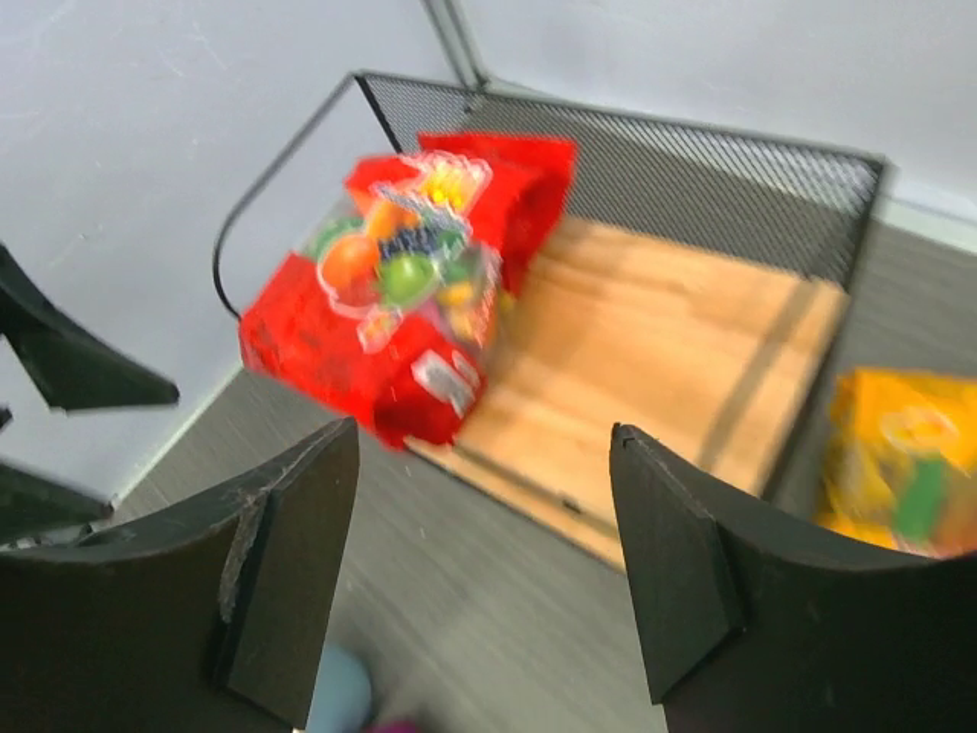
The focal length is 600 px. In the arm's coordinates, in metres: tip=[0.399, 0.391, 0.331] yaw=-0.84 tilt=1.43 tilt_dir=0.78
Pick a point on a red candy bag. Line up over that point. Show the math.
Red candy bag: pixel (396, 306)
Spot straight below the gripper: (634, 619)
Error right in the picture ≈ -0.076 m
Error up in the picture ≈ 0.118 m
Picture right, in the arm's axes = (cos(yaw), sin(yaw)) = (cos(-0.84), sin(-0.84)) = (0.667, -0.745)
Picture up, in the arm's axes = (-sin(yaw), cos(yaw)) = (0.745, 0.667)
Move = error right × picture right + error up × picture up = -0.076 × (0.667, -0.745) + 0.118 × (0.745, 0.667) = (0.037, 0.135) m
Target = tip + move = (0.399, 0.391) + (0.037, 0.135) = (0.436, 0.526) m
Length of the move = √(0.037² + 0.135²) = 0.140 m
Lined up before moving (within 0.02 m)? 0.140 ≥ 0.02, so no
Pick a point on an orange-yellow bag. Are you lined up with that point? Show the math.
Orange-yellow bag: pixel (899, 458)
Spot straight below the gripper: (634, 619)
Error right in the picture ≈ 0.161 m
Error up in the picture ≈ 0.066 m
Picture right, in the arm's axes = (cos(yaw), sin(yaw)) = (cos(-0.84), sin(-0.84)) = (0.667, -0.745)
Picture up, in the arm's axes = (-sin(yaw), cos(yaw)) = (0.745, 0.667)
Move = error right × picture right + error up × picture up = 0.161 × (0.667, -0.745) + 0.066 × (0.745, 0.667) = (0.157, -0.076) m
Target = tip + move = (0.399, 0.391) + (0.157, -0.076) = (0.556, 0.315) m
Length of the move = √(0.157² + (-0.076)²) = 0.174 m
Lined up (within 0.02 m)? 0.174 ≥ 0.02, so no
